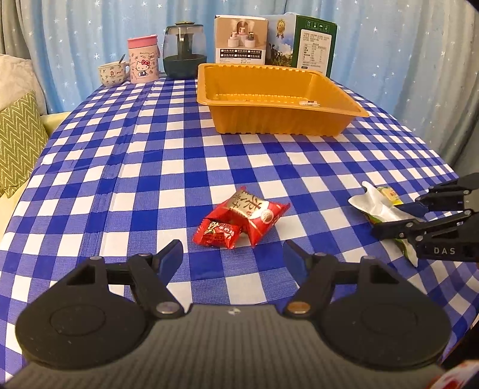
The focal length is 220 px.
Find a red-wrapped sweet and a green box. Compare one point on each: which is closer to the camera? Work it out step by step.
Red-wrapped sweet: pixel (212, 232), depth ~ 18.5 cm
Green box: pixel (301, 42), depth ~ 43.4 cm
Depths: 18.5 < 43.4
Closer: red-wrapped sweet
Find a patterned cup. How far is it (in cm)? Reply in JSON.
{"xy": [113, 73], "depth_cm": 51.1}
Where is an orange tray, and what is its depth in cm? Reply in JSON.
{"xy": [280, 95], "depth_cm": 45.7}
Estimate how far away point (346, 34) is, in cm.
65.2
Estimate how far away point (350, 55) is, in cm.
71.4
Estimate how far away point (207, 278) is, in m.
0.170
